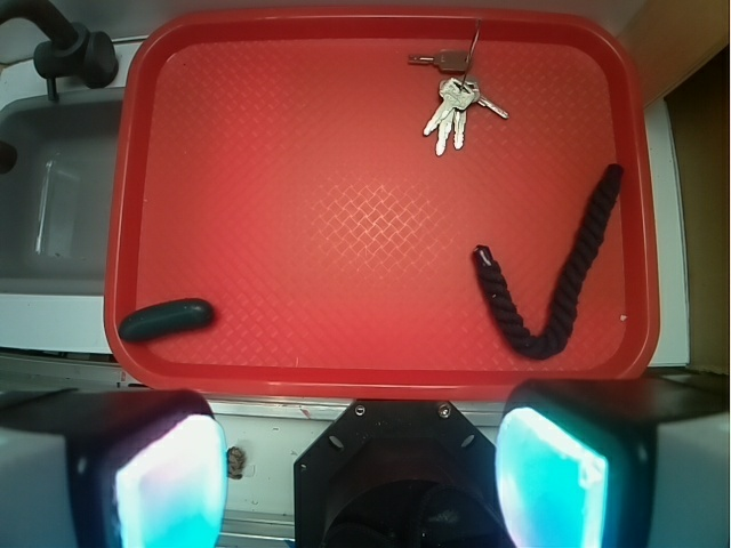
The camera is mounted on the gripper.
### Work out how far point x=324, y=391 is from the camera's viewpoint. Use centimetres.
It's roughly 26 cm from the lens.

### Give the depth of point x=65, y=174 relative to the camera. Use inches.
12 in from the camera.

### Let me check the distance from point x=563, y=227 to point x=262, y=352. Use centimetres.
25 cm or so.

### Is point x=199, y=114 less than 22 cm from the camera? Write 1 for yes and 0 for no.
0

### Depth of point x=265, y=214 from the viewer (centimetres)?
Maybe 29 cm.

